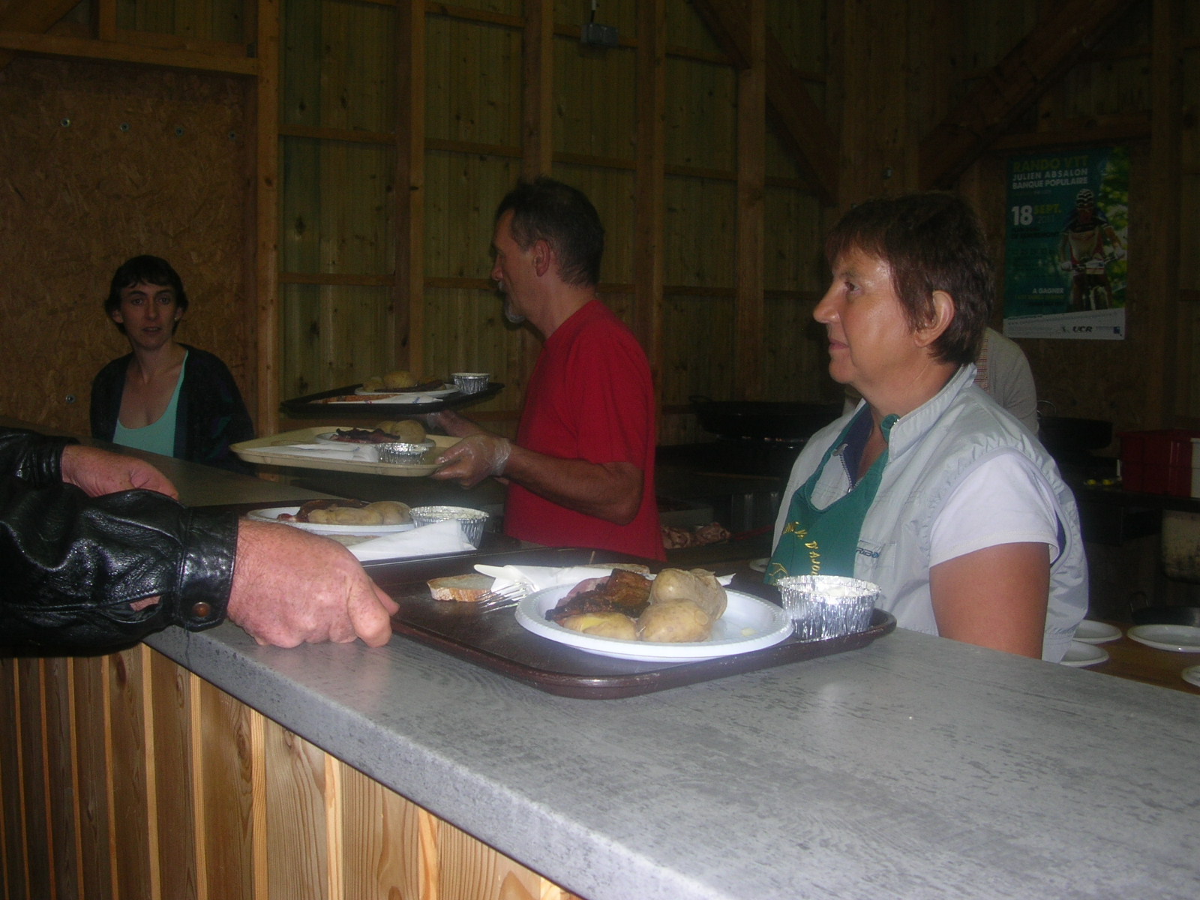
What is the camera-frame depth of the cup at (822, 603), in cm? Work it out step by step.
Edges: (780, 593), (879, 593)
Physical size across the view ≈ 8.2 cm
Size in the image = 879 - 780 = 99 px
Focal length ≈ 1280 px
Distance from the camera = focal length × physical size / size in the image = 1280 × 8.2 / 99 = 106.0 cm
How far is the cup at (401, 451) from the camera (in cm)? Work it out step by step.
Edges: (374, 446), (434, 446)
Physical size across the view ≈ 9.5 cm
Size in the image = 434 - 374 = 60 px
Distance from the camera = focal length × physical size / size in the image = 1280 × 9.5 / 60 = 202.7 cm
